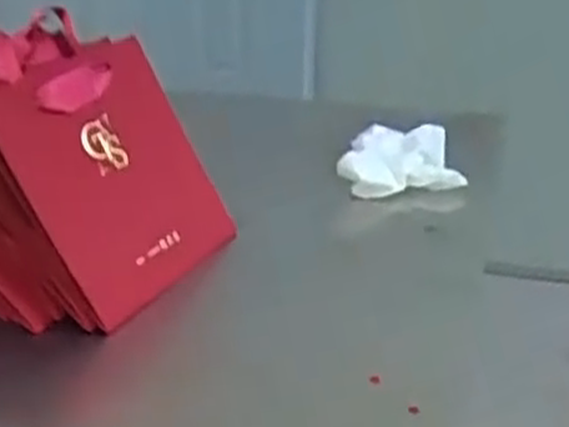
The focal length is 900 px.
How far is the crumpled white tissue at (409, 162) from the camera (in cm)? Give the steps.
Edge pixels: (335, 167), (445, 152)
True size ≈ 7.9 cm
Size in the image = sqrt((445 - 335)^2 + (167 - 152)^2) = 111 px
Depth = focal length * true size / size in the image = 900 * 7.9 / 111 = 64.1 cm
